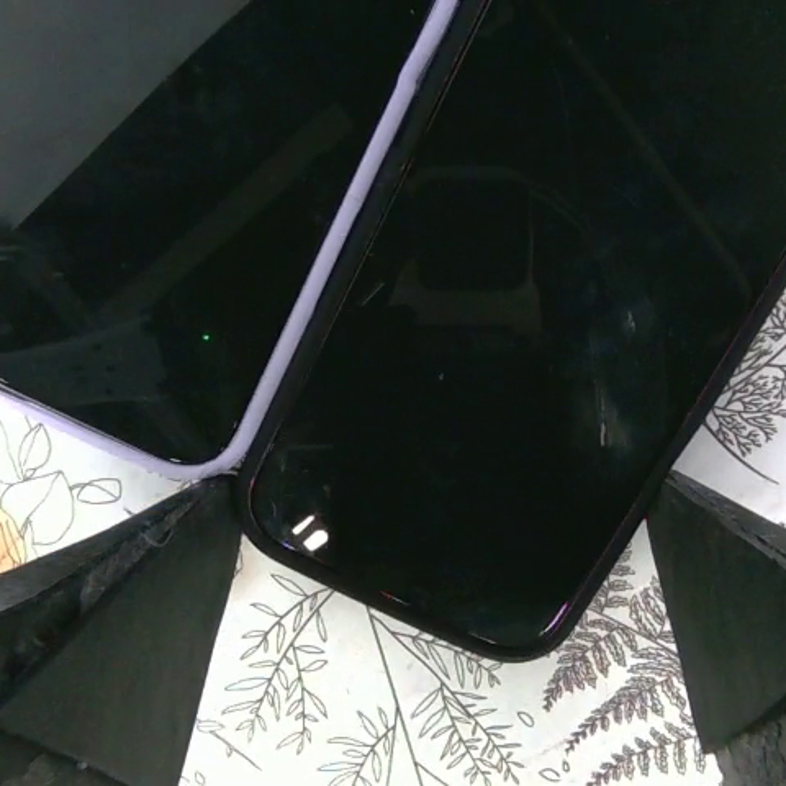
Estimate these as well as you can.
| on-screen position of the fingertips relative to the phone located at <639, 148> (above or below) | Below. |
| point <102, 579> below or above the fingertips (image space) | Below. |
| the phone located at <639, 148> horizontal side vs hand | Right. |
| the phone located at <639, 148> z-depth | 12.6 cm. |
